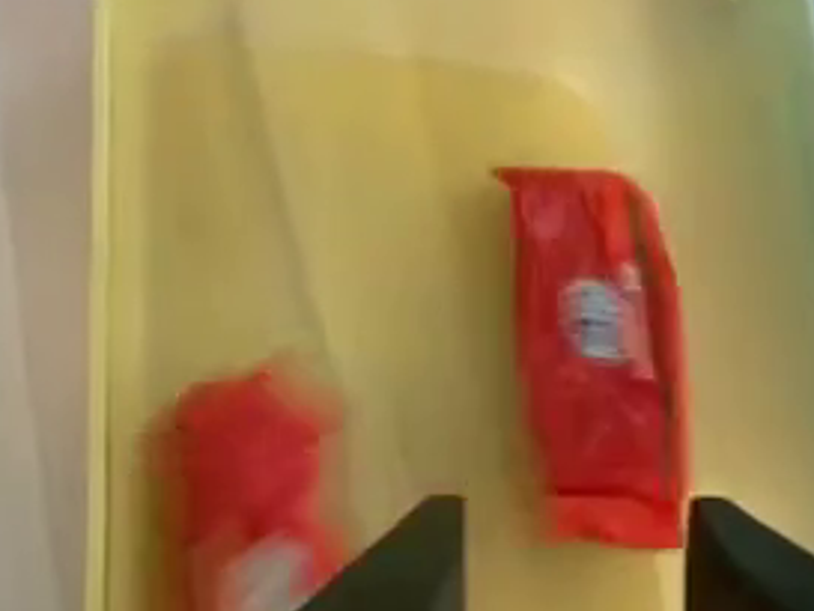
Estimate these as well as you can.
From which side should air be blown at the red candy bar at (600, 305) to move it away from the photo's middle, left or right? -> left
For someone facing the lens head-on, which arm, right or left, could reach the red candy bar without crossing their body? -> left
